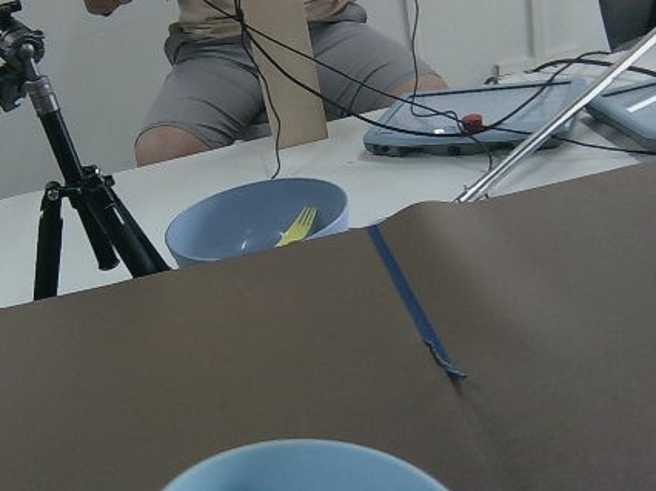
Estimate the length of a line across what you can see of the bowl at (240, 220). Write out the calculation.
Actual size: about 19.6 cm
Edges: (165, 238), (346, 195)
Size in the image = sqrt((346 - 165)^2 + (238 - 195)^2) = 186 px
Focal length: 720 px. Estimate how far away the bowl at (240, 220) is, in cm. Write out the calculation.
Distance = focal length * actual size / size in the image = 720 * 19.6 / 186 = 75.9 cm
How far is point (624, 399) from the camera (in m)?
0.395
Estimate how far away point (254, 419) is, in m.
0.451
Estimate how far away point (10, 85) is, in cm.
69.7
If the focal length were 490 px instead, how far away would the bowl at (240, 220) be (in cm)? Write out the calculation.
Distance = focal length * actual size / size in the image = 490 * 19.6 / 186 = 51.6 cm
